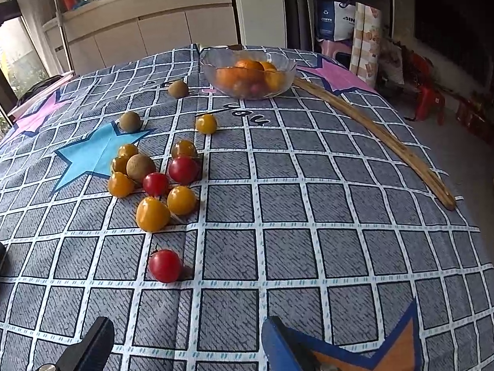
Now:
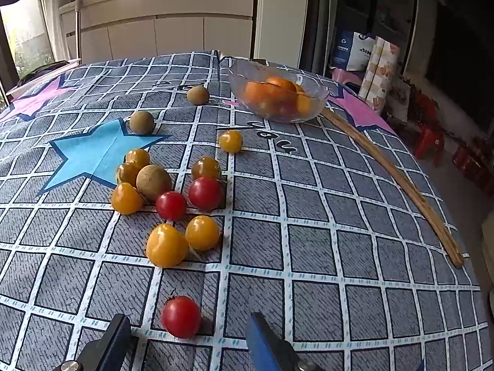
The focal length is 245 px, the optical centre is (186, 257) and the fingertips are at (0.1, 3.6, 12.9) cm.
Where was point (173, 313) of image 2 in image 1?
[157, 263]
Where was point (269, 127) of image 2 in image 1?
[244, 105]
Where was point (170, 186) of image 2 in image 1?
[155, 169]
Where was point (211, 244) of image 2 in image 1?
[189, 209]
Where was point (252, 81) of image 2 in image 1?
[220, 68]
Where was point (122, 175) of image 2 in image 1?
[115, 167]
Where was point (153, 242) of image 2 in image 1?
[140, 213]
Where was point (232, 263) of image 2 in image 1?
[207, 221]
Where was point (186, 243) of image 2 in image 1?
[167, 211]
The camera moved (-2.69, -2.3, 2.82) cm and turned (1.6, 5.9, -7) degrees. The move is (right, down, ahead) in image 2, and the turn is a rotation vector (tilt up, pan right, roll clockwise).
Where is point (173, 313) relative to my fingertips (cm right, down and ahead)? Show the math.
In image 1: (157, 263)
Lens distortion: small
Corrected for the turn = (157, 263) rotated by (-1.6, -5.9, 7) degrees = (130, 265)
Disparity in y = 265 − 313 = -48 px
Pixels from centre = 265 − 257 = 8 px
Depth = (focal length × move down − pixels from centre × move ahead) / disparity = (245 × (-2.3) − 8 × 2.82) / (-48) = (-563.5 − 22.56) / (-48) = -586.06 / (-48) = 12.2 cm
Right of the camera = (x − centre x) × depth / focal length = (173 − 186) × 12.2 / 245 = -0.6 cm
Down from the camera = (y − centre y) × depth / focal length = (313 − 257) × 12.2 / 245 = 2.8 cm
From the fingertips = (right, down, depth) − fingertips = (-0.6, 2.8, 12.2) − (0.1, 3.6, 12.9) = (-0.7, -0.8, -0.7) cm
Between the fingers? yes
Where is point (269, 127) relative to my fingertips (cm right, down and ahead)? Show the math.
In image 1: (244, 105)
Lens distortion: significant, but it mostly cancels in the depth
Corrected for the turn = (244, 105) rotated by (-1.6, -5.9, 7) degrees = (234, 124)
Disparity in x = 234 − 269 = -35 px
Pixels from centre = 234 − 186 = 48 px
Depth = (focal length × move right − pixels from centre × move ahead) / disparity = (245 × (-2.69) − 48 × 2.82) / (-35) = (-659.05 − 135.36) / (-35) = -794.41 / (-35) = 22.7 cm
Right of the camera ≈ 9.0 cm
Down from the camera ≈ -14.1 cm
From the fingertips = (right, down, depth) − fingertips = (9.0, -14.1, 22.7) − (0.1, 3.6, 12.9) = (8.9, -17.7, 9.8) cm
Between the fingers? no
